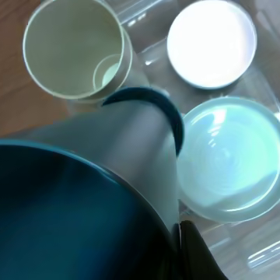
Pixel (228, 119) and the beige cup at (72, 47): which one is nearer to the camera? The beige cup at (72, 47)
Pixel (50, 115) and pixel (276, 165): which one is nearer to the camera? Pixel (276, 165)
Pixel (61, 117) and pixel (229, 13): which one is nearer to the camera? Pixel (229, 13)
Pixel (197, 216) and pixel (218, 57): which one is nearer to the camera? Pixel (218, 57)
